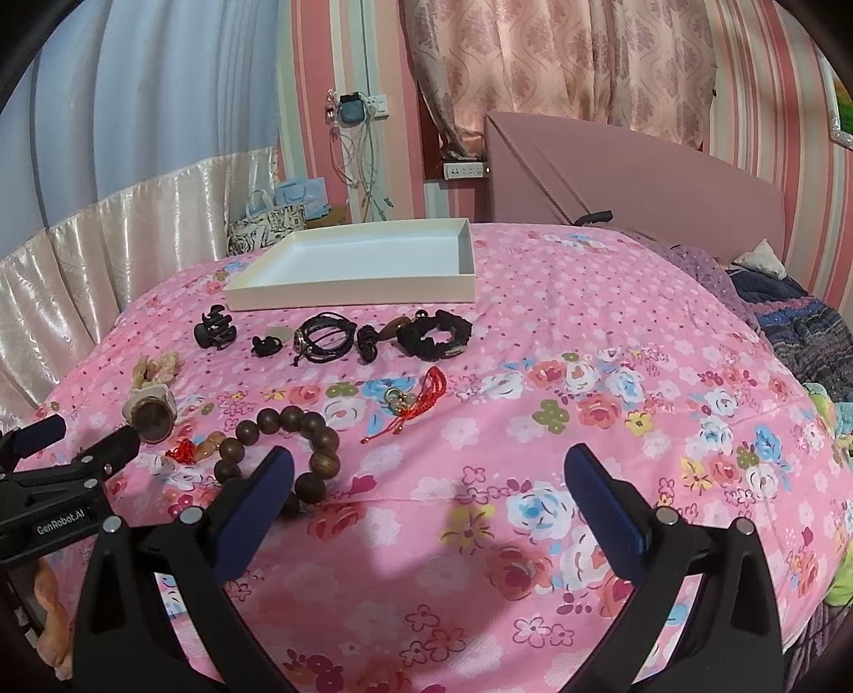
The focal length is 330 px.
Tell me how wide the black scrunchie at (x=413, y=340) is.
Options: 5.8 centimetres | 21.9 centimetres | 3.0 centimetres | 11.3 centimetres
5.8 centimetres

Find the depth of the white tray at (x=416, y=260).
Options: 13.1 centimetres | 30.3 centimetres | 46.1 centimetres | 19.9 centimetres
46.1 centimetres

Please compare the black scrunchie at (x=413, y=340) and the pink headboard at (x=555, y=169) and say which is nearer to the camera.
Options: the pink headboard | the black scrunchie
the black scrunchie

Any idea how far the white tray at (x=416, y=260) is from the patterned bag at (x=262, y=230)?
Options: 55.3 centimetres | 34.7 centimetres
55.3 centimetres

